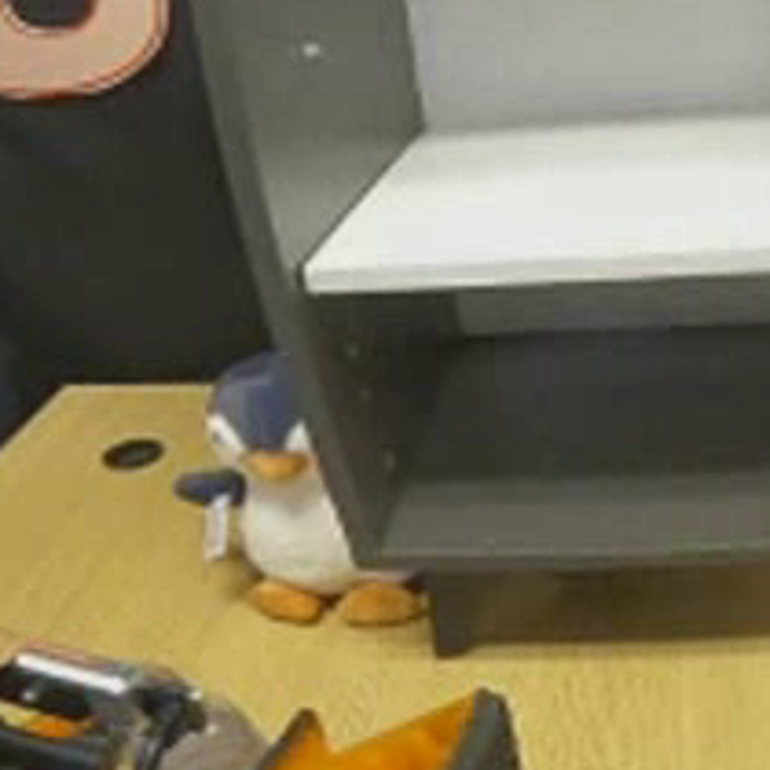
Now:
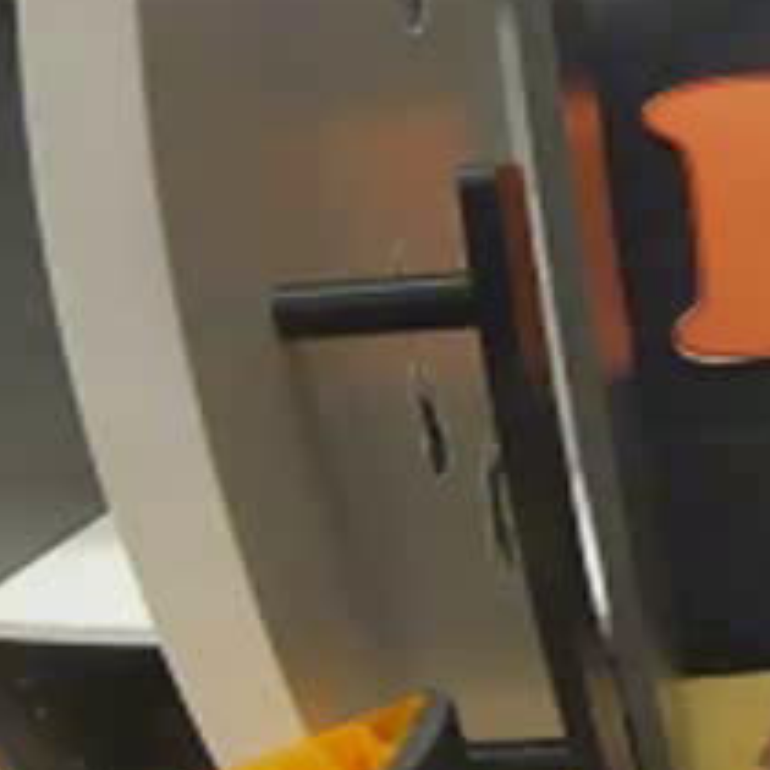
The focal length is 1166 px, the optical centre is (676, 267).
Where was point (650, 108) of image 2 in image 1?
out of view
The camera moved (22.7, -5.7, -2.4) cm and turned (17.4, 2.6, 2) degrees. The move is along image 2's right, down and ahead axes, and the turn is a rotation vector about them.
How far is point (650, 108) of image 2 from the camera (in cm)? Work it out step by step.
In image 1: out of view, so can't triangulate
Depth by eye ≈ 109.8 cm
